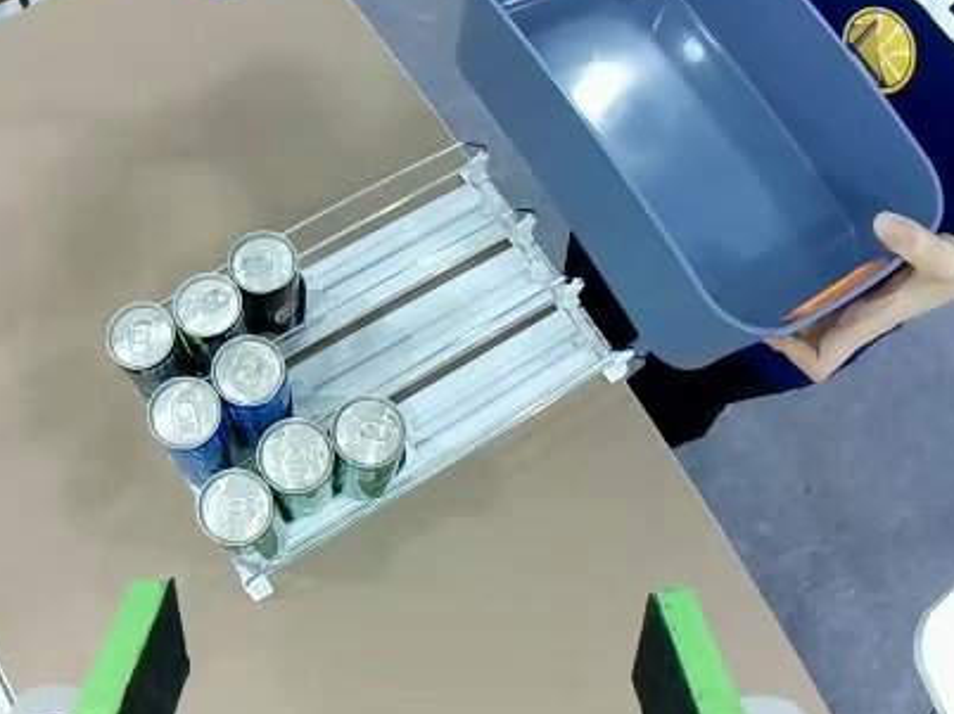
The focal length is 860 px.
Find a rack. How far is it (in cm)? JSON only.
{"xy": [442, 311], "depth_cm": 75.5}
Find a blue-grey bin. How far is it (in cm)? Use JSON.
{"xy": [722, 155], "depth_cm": 55.2}
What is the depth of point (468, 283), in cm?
76.4
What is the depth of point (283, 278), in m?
0.630
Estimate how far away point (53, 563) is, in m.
0.670
